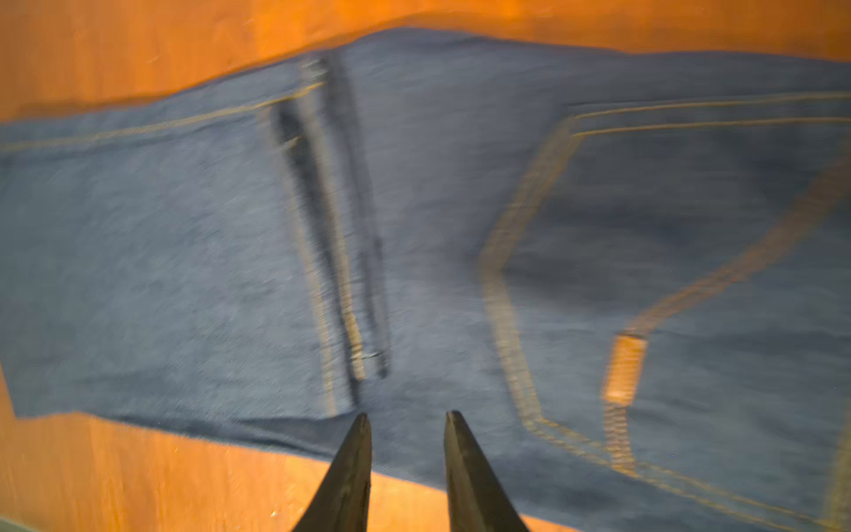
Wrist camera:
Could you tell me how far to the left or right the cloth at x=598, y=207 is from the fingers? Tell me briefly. Looks like 9.1 centimeters to the right.
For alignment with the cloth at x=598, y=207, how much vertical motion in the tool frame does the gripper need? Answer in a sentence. The cloth at x=598, y=207 is 4.5 centimeters up.
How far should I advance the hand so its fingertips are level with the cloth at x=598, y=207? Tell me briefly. Roughly 7.4 centimeters ahead of the tips.
